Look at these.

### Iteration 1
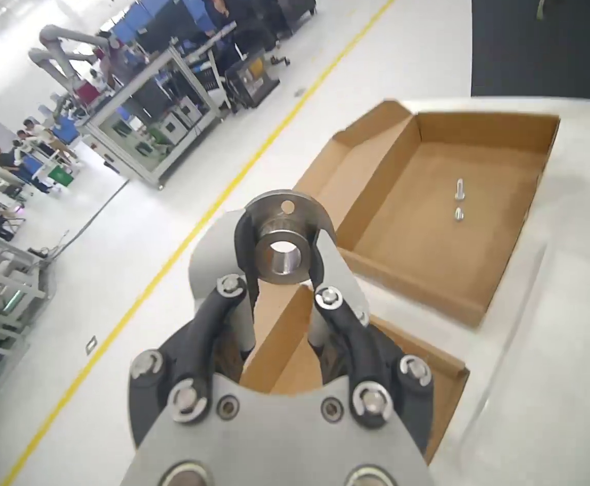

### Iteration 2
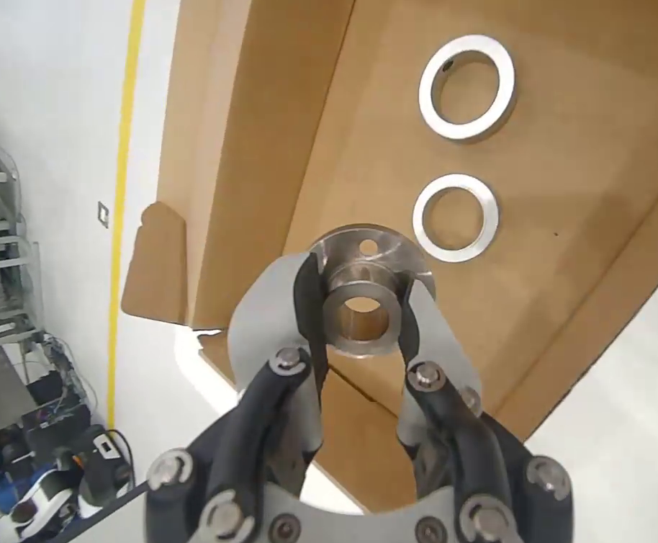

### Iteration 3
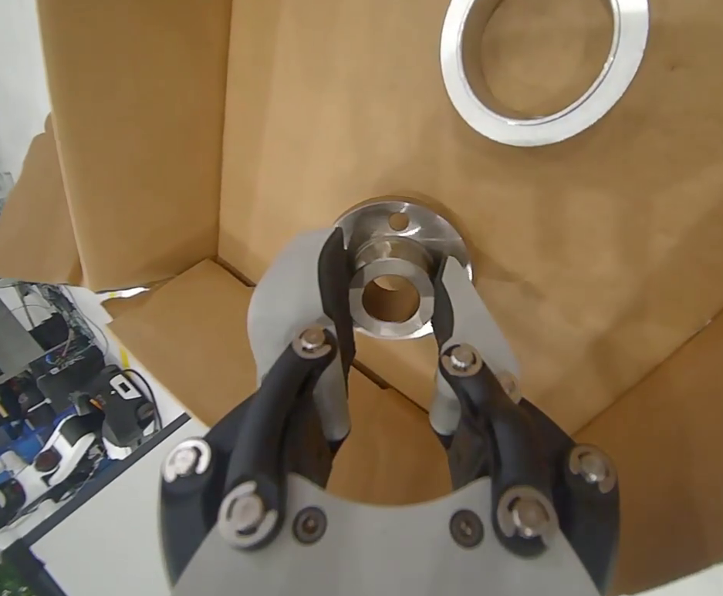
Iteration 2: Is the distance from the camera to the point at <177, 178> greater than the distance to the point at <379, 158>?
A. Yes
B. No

A

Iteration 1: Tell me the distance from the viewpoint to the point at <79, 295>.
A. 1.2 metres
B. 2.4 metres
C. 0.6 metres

B

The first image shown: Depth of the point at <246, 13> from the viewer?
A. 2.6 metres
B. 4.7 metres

A

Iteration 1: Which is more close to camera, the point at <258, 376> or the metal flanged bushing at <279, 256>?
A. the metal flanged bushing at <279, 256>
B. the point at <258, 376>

A

